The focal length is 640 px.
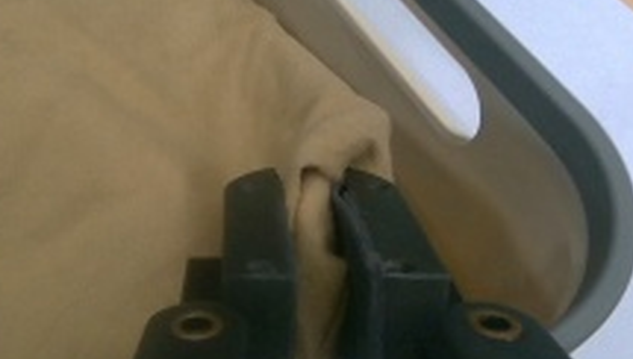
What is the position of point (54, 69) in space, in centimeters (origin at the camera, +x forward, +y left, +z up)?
(18.4, 7.8, 3.3)

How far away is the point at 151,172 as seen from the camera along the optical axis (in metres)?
0.178

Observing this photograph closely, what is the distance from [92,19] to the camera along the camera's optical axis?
19.4 cm

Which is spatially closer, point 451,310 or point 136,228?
point 451,310

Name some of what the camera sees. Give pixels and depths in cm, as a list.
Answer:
- smooth grey plastic bin (572, 148): 13.4 cm

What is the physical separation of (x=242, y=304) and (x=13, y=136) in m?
0.129

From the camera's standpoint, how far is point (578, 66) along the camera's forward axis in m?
0.258

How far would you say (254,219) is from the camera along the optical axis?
8.9 centimetres

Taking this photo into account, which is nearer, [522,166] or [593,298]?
[593,298]

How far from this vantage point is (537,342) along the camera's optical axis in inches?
2.73

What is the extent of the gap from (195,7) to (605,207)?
134 mm

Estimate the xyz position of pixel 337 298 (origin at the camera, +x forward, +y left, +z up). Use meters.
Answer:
(0.088, -0.003, -0.016)

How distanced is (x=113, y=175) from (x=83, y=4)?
0.059 m

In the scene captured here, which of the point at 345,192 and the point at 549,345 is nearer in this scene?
the point at 549,345

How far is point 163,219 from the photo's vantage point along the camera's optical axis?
0.174 meters

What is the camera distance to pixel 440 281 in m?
0.076

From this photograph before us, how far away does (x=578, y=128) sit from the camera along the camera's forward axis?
13.2 centimetres
